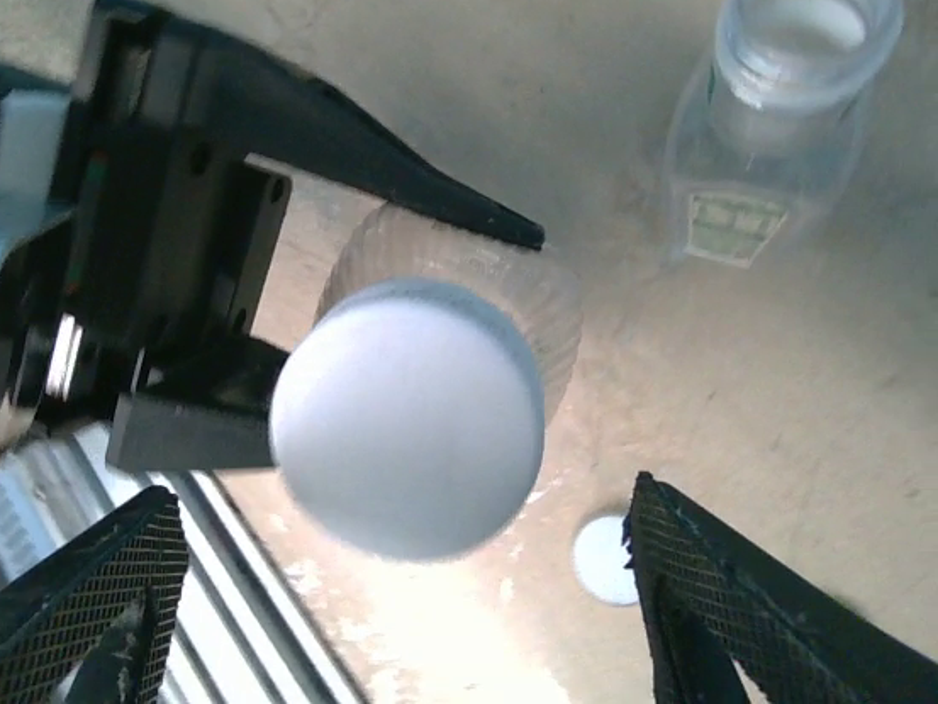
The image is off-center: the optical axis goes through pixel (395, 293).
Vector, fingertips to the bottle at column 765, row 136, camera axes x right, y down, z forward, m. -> (0.107, -0.078, 0.098)
